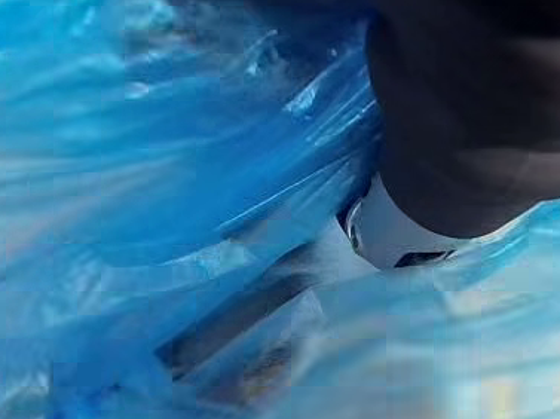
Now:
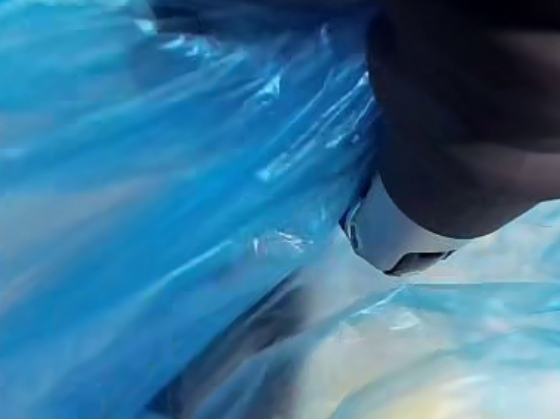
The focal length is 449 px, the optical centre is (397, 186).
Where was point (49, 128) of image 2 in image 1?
out of view
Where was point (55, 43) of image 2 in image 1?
out of view
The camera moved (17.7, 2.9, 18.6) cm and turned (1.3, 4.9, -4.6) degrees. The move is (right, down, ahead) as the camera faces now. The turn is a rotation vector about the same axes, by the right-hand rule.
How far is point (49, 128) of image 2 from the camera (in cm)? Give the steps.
Match in image 1: out of view, so can't triangulate
Depth ≈ 11.8 cm
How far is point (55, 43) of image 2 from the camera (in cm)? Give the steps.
Match in image 1: out of view, so can't triangulate
Depth ≈ 11.7 cm
